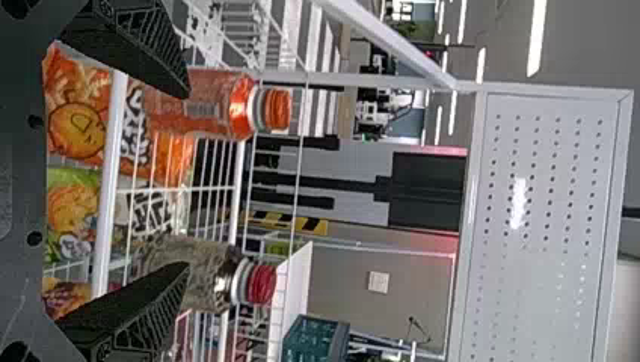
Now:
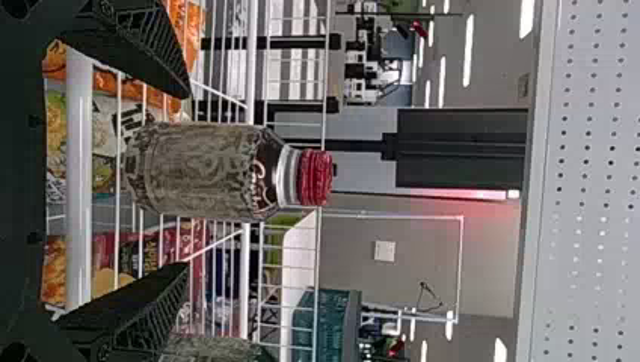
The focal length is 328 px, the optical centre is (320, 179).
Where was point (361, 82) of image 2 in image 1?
[373, 105]
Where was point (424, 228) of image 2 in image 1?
[418, 263]
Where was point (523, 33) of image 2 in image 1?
[530, 72]
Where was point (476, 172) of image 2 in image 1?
hidden
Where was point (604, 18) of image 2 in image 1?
[521, 144]
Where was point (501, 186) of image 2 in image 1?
hidden
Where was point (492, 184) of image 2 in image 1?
hidden
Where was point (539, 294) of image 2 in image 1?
out of view
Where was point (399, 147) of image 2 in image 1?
[391, 190]
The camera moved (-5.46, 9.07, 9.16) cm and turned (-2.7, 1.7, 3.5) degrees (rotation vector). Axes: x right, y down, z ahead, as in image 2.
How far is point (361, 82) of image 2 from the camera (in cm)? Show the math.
In image 1: (373, 105)
Lens distortion: small
With the camera's turn undone = (373, 105) rotated by (2.7, -1.7, -3.5) degrees = (359, 86)
Disparity in y = 86 - 82 = 4 px, too small to triangulate
Estimated depth ≈ 883.9 cm
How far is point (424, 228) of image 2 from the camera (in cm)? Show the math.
In image 1: (418, 263)
Lens distortion: small
With the camera's turn undone = (418, 263) rotated by (2.7, -1.7, -3.5) degrees = (411, 240)
Disparity in x = 411 - 424 = -13 px
Pixels from centre = 411 - 320 = 91 px
Depth = (focal length * move right - pixels from centre * move ahead) / disparity = (328 * (-5.46) - 91 * 9.16) / (-13) = (-1790.88 - 833.56) / (-13) = -2624.44 / (-13) = 201.9 cm
